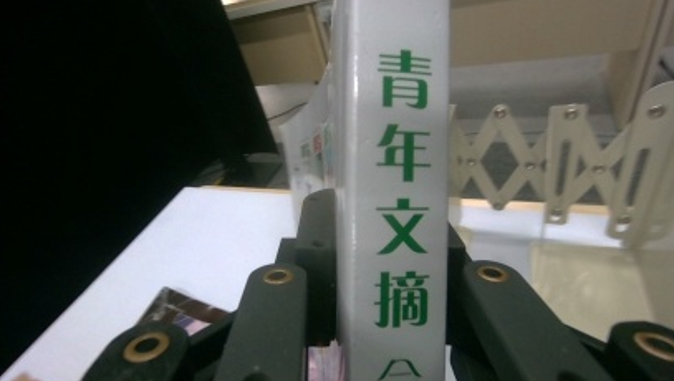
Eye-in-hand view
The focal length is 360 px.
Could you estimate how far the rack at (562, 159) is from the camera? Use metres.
0.314

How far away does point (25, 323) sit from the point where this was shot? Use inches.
42.7

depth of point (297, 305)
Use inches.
2.5

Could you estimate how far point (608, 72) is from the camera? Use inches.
66.6

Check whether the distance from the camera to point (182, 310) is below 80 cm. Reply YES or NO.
YES.

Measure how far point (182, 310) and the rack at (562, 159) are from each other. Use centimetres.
42.3

